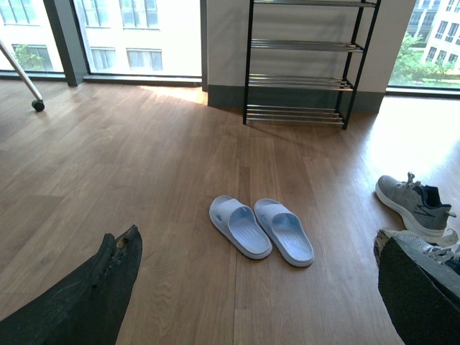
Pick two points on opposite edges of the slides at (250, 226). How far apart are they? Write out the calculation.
Real span: about 26.1 cm
Edge pixels: (211, 220), (306, 236)
Span in pixels = sqrt((306 - 211)^2 + (236 - 220)^2) = 96 px
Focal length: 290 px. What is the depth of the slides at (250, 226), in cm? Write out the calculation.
Distance from the camera = focal length * real span / span in pixels = 290 * 26.1 / 96 = 78.8 cm
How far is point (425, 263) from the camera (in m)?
0.080
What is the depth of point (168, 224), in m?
0.816
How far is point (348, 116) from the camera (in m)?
1.402
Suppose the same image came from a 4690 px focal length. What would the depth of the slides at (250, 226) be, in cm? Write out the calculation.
Distance from the camera = focal length * real span / span in pixels = 4690 * 26.1 / 96 = 1275.1 cm
